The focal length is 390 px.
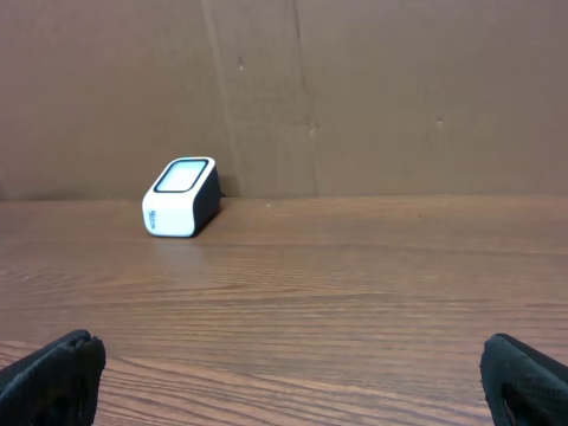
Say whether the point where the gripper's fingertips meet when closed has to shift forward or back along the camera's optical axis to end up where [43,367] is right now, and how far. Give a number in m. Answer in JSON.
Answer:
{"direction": "back", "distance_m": 0.018}

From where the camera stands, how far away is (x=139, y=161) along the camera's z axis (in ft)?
2.48

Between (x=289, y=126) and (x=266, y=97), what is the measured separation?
0.06 m

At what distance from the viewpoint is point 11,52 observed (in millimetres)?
744

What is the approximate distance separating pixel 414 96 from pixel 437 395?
41.1 centimetres

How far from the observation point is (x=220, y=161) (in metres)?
0.69

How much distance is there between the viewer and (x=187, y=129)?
688 millimetres

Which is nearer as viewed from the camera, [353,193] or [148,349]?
[148,349]

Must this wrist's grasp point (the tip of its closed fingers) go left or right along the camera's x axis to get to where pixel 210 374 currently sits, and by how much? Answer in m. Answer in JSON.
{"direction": "left", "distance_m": 0.068}

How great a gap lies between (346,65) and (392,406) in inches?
17.82

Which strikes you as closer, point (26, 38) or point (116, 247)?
point (116, 247)

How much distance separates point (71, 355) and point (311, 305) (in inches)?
12.99

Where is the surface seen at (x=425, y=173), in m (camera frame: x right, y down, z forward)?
(0.222, -0.062, 0.590)

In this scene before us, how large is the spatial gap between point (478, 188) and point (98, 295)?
0.55 m

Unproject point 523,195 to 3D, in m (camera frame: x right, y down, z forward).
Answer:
(0.355, -0.025, 0.550)

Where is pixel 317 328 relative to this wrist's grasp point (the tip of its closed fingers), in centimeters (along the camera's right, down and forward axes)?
(2.9, 7.6, 27.3)

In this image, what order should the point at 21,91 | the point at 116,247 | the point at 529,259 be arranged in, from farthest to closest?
1. the point at 21,91
2. the point at 116,247
3. the point at 529,259

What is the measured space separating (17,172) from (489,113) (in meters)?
0.97

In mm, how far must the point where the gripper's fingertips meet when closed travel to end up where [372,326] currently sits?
286

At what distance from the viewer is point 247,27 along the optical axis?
1.890 feet

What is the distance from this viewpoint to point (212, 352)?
36.2cm

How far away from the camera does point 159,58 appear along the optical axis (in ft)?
2.12

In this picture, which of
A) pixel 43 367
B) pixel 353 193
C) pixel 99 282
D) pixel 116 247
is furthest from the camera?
pixel 353 193

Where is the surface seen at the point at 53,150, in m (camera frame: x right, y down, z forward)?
(-0.482, -0.131, 0.821)

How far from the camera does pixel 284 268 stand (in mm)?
472

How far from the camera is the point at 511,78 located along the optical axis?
49.8cm

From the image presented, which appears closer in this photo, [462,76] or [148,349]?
[148,349]
